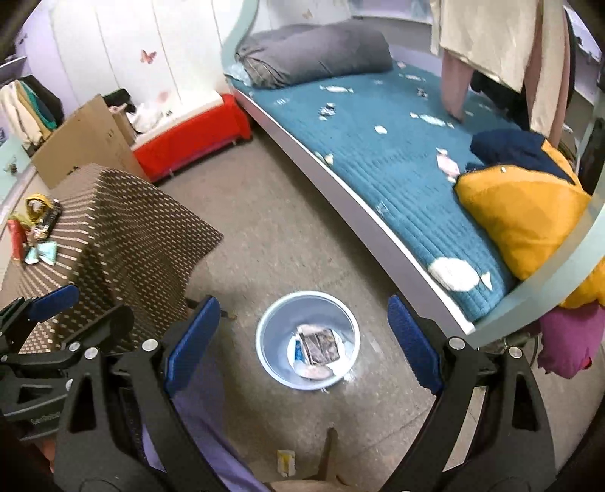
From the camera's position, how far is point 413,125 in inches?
27.54

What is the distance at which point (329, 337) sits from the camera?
0.69m

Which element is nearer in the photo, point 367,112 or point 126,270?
point 126,270

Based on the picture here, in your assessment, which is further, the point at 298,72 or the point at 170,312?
the point at 298,72

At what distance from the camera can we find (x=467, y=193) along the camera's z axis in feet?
1.31

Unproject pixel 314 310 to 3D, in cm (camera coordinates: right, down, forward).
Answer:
(2.9, 22.2, 65.1)

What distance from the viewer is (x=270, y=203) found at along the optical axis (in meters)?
1.16

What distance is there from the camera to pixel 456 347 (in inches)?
2.58

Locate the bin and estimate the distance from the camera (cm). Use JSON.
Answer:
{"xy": [272, 333], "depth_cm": 59.9}

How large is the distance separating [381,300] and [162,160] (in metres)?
1.49

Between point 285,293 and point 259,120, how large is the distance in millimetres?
891

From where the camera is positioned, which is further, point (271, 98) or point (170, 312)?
point (271, 98)

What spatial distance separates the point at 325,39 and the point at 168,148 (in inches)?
45.60

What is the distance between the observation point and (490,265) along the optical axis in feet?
1.13

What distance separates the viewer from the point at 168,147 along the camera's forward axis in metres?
1.25

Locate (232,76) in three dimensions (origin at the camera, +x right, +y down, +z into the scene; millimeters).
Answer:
(-500, -1092, 1309)

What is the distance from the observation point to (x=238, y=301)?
0.86 m

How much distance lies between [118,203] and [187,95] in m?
1.55
